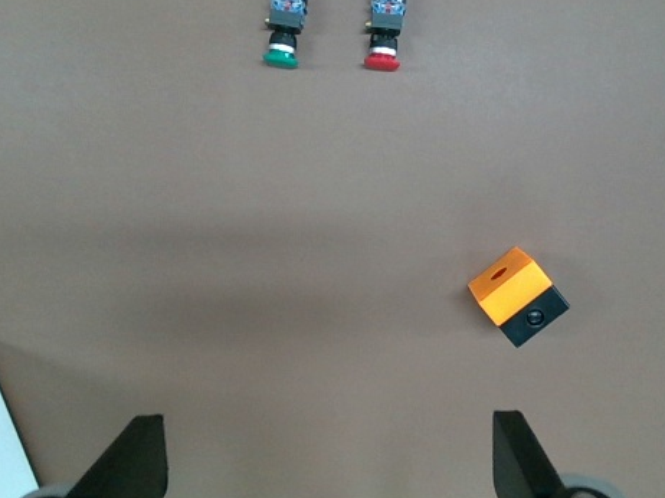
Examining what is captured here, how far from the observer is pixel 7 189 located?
66.3 centimetres

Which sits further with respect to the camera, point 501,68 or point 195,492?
point 195,492

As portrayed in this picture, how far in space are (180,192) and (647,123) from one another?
53.1 centimetres

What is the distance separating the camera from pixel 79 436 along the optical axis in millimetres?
722

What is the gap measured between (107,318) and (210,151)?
0.239m

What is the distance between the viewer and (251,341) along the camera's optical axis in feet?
2.226

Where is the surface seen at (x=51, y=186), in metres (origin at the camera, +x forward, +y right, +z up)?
(0.659, -0.325, 0.073)

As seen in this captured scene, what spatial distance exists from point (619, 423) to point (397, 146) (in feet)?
1.411

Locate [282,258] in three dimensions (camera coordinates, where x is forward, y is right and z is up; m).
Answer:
(0.655, -0.057, -0.010)

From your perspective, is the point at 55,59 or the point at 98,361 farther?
the point at 98,361

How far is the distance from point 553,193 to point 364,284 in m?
0.239

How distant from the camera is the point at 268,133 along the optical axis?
24.65 inches

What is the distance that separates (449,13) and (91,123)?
41.9cm

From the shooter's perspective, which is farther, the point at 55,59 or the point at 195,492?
the point at 195,492

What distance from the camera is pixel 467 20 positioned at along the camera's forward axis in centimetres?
58.3

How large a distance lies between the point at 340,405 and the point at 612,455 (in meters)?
0.339

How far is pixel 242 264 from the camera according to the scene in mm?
660

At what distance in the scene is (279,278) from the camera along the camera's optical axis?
66.0 cm

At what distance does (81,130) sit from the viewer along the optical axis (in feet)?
2.109

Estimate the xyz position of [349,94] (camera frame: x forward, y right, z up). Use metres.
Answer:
(0.610, 0.018, 0.172)

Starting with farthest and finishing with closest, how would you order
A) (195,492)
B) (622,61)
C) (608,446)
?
(195,492), (608,446), (622,61)

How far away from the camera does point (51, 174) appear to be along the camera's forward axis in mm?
656

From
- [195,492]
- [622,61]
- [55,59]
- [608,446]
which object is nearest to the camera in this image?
[622,61]
